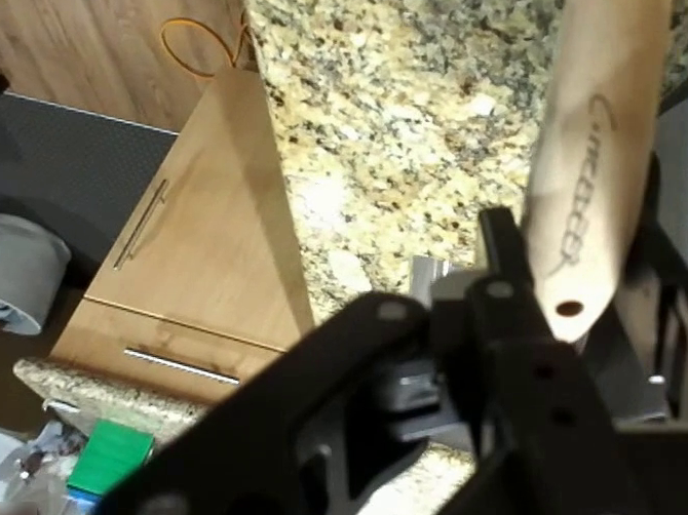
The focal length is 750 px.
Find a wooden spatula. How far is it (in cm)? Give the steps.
Position in the image: (601, 109)
Edges: (554, 66), (660, 84)
Span in the image = sqrt((660 - 554)**2 + (84 - 66)**2) = 108 px
True span ~ 2.0 cm
Distance = focal length * true span / span in the image = 750 * 2.0 / 108 = 13.9 cm
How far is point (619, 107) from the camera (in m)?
0.143
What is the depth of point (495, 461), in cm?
9.1
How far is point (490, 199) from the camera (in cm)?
47.8
